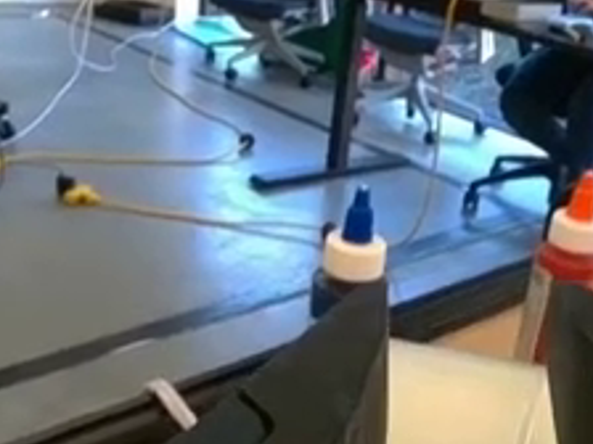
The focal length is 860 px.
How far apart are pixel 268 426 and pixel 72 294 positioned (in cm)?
236.7

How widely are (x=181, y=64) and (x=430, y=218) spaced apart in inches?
82.97

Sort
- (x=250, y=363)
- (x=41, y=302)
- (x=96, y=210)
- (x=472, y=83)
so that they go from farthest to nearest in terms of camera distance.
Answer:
(x=472, y=83), (x=96, y=210), (x=41, y=302), (x=250, y=363)

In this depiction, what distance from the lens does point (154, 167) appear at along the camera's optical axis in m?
3.283

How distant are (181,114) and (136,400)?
140.68 inches

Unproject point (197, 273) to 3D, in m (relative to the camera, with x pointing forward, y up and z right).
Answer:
(2.538, -0.147, -0.281)

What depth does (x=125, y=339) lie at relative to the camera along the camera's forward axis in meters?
2.168

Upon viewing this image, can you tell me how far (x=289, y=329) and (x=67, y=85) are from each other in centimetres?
231.2

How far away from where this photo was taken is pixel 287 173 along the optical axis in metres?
3.307

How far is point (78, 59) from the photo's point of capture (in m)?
4.541

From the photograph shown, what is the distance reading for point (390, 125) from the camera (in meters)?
4.048

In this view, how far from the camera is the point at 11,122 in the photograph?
11.692ft

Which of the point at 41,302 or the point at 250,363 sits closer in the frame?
the point at 250,363

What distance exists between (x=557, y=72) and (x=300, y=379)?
8.970ft

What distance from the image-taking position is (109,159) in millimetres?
3285

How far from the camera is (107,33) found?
5180 millimetres

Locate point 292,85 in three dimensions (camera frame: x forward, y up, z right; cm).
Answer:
(454.6, 72.6, -1.3)

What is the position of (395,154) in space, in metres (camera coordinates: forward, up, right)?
(3.649, 0.291, 0.431)

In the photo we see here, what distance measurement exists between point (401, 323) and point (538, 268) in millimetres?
92

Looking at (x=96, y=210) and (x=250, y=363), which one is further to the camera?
(x=96, y=210)

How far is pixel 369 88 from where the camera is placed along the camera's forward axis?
4220mm

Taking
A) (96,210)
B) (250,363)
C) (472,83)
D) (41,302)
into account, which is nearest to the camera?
(250,363)
